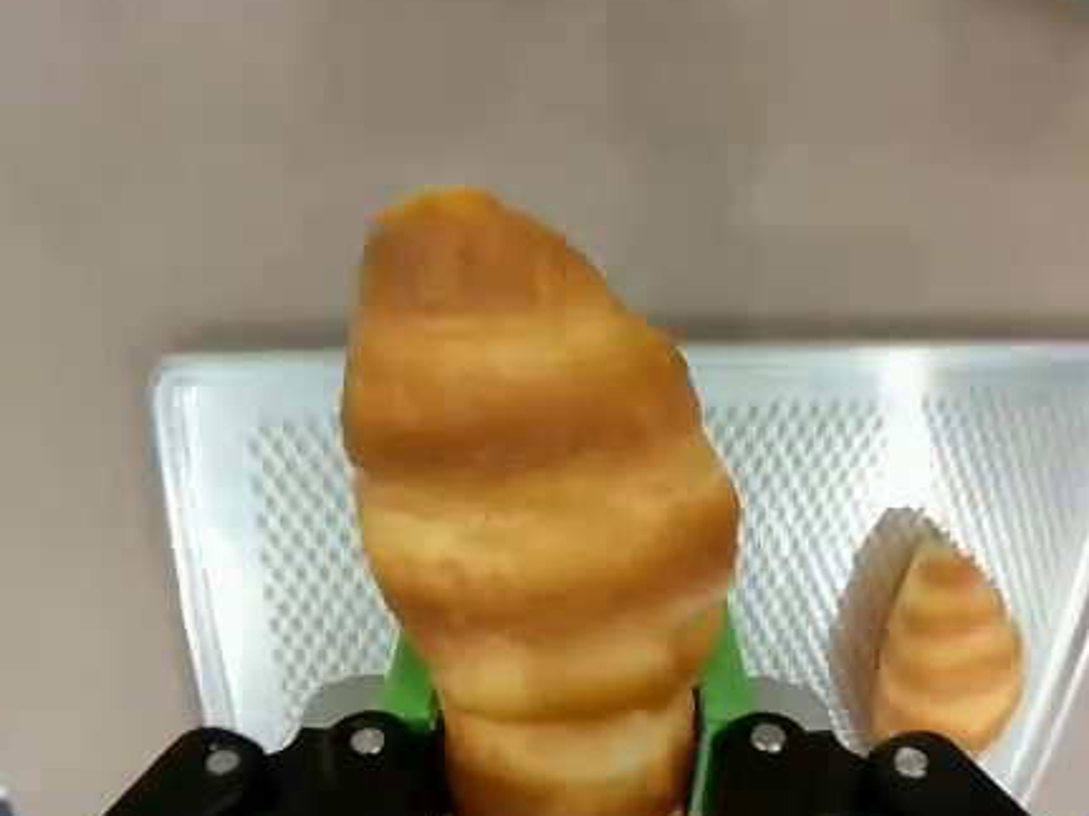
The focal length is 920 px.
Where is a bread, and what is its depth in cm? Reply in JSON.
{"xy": [547, 496], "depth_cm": 9.9}
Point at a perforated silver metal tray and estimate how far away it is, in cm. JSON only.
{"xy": [1006, 445], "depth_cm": 35.1}
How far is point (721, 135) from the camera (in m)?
0.289
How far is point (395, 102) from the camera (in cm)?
26.8
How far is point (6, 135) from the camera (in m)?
0.247
